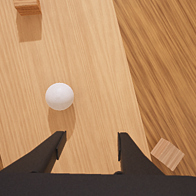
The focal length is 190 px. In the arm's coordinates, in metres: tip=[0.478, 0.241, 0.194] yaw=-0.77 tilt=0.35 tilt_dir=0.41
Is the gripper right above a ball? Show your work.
Ball: at (59, 96)
Going straight down, the gripper lands at: (87, 116)
Offset right in the image ≈ -0.039 m
Offset up in the image ≈ 0.029 m
Image right, in the arm's axes = (cos(yaw), sin(yaw)) = (cos(-0.77), sin(-0.77)) = (0.718, -0.696)
Image up, in the arm's axes = (-sin(yaw), cos(yaw)) = (0.696, 0.718)
Move = offset right · image right + offset up · image up = -0.039 · (0.718, -0.696) + 0.029 · (0.696, 0.718) = (-0.008, 0.048) m
Goal = tip + move = (0.478, 0.241) + (-0.008, 0.048) = (0.470, 0.289) m
Distance to move = √((-0.008)² + 0.048²) = 0.049 m
Lined up (within 0.02 m)? 0.049 ≥ 0.02, so no
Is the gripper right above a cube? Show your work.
Cube: at (167, 154)
Going straight down, the gripper lands at: (87, 116)
Offset right in the image ≈ 0.122 m
Offset up in the image ≈ -0.052 m
Image right, in the arm's axes = (cos(yaw), sin(yaw)) = (cos(-0.77), sin(-0.77)) = (0.718, -0.696)
Image up, in the arm's axes = (-sin(yaw), cos(yaw)) = (0.696, 0.718)
Move = offset right · image right + offset up · image up = 0.122 · (0.718, -0.696) + (-0.052) · (0.696, 0.718) = (0.051, -0.122) m
Goal = tip + move = (0.478, 0.241) + (0.051, -0.122) = (0.529, 0.119) m
Distance to move = √(0.051² + (-0.122)²) = 0.132 m
Lined up (within 0.02 m)? 0.132 ≥ 0.02, so no
